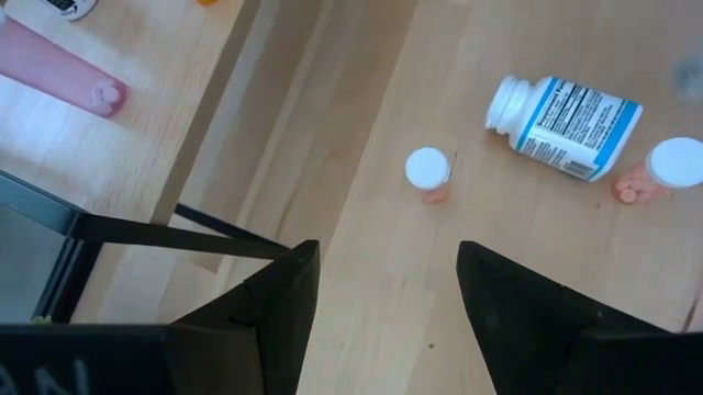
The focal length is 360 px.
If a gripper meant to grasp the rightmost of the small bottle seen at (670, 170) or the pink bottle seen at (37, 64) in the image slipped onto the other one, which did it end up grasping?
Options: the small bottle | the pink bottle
the pink bottle
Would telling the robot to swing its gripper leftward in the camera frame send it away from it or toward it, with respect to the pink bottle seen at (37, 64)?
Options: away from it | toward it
toward it
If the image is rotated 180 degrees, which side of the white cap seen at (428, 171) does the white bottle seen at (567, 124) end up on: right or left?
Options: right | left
left
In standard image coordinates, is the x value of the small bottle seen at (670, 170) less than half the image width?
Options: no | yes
no
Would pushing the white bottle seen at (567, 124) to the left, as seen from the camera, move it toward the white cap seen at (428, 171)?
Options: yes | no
yes
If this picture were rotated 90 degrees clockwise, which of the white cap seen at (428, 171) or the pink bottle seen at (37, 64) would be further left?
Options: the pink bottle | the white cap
the white cap
